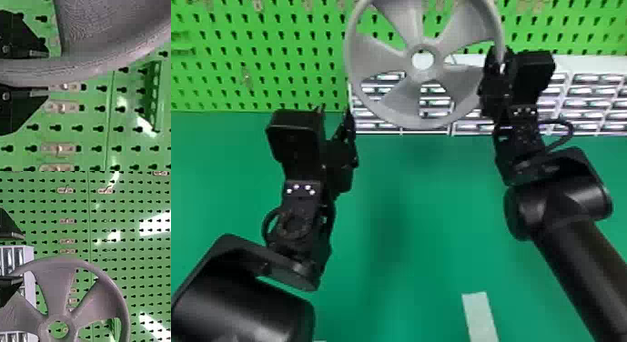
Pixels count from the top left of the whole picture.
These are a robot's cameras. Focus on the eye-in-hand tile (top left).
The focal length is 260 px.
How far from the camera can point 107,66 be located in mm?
125

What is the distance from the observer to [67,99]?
63.0 centimetres

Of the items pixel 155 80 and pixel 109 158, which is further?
pixel 109 158

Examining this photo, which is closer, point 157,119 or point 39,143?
point 157,119

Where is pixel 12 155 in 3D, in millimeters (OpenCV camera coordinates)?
(-157, 156, 637)

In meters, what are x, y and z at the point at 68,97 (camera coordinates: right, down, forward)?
(-0.035, 0.027, 0.630)

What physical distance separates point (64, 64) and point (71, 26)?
0.026 meters

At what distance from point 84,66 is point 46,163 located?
55.9cm

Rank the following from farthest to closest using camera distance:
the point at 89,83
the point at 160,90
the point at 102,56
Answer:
the point at 89,83 > the point at 160,90 > the point at 102,56

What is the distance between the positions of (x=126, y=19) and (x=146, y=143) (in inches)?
21.91

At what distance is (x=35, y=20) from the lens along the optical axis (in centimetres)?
61.0

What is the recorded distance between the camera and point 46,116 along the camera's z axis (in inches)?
24.89

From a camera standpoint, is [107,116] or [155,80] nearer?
[155,80]

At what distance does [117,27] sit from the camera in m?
0.141

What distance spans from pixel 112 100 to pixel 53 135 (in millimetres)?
157

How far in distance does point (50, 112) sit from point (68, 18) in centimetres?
50.6

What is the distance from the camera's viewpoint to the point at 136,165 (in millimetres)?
669

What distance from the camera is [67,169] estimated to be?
0.642m

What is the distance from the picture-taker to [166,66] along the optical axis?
1.836 ft

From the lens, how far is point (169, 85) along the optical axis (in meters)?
0.635

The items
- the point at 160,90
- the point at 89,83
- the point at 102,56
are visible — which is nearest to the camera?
the point at 102,56

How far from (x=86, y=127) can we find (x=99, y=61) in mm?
527

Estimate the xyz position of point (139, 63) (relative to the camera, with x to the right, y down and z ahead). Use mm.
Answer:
(135, -56, 628)
